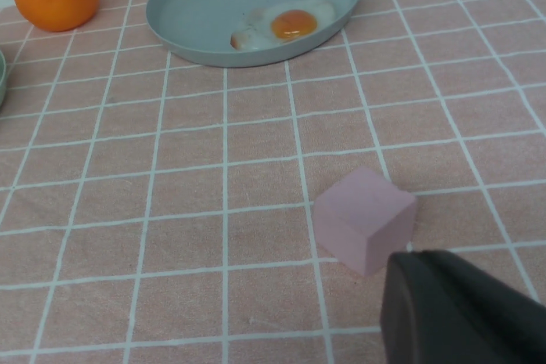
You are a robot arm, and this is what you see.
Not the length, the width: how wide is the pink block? About 4.9 cm.
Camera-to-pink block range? About 25.1 cm.
